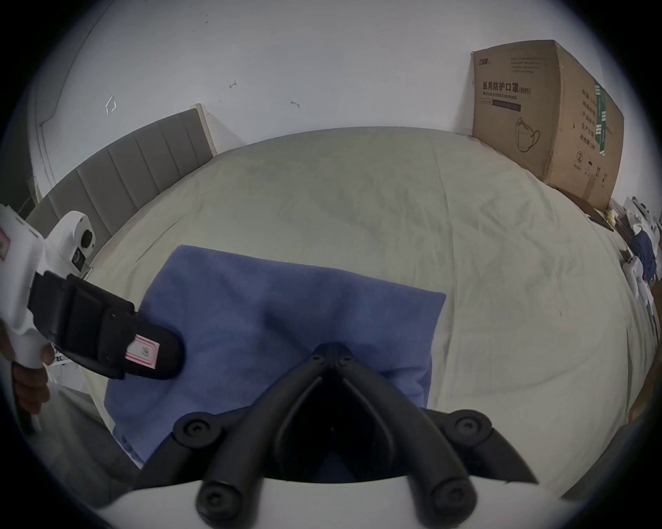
Query: How do the spot at column 182, row 140 and the spot at column 271, row 353 compare, which is closer to the camera?
Result: spot at column 271, row 353
Query: I wonder if the spot at column 370, row 171 is further away from the camera than the spot at column 395, row 186. Answer yes or no.
Result: Yes.
Query: From where the camera sits, does the spot at column 401, row 152 lie nearer than the spot at column 436, row 354? Answer yes or no.
Result: No.
Query: Along the viewing direction, how far away is the spot at column 378, row 182 in meters?
Result: 0.289
